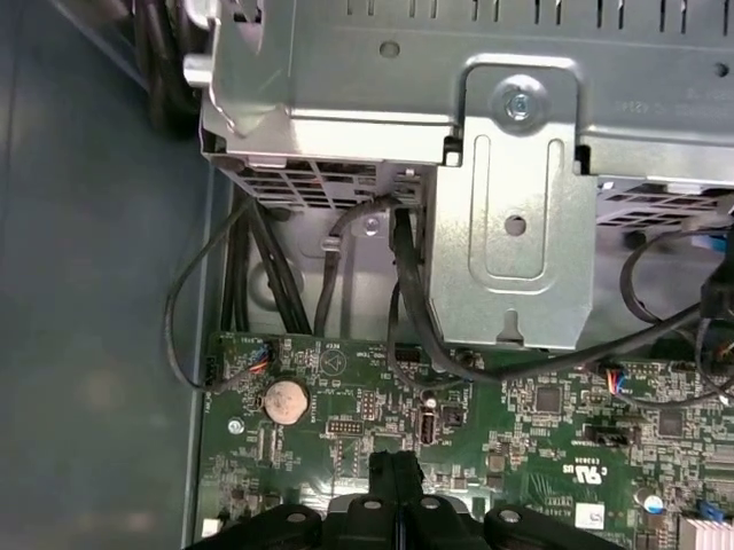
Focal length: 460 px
Input: How far from the camera would you say the green motherboard at (538,429) is? [centimeters] Just the number.
Output: 21.3
Input: Which one's nearer, point (438,352) or point (505,427)?
Output: point (438,352)
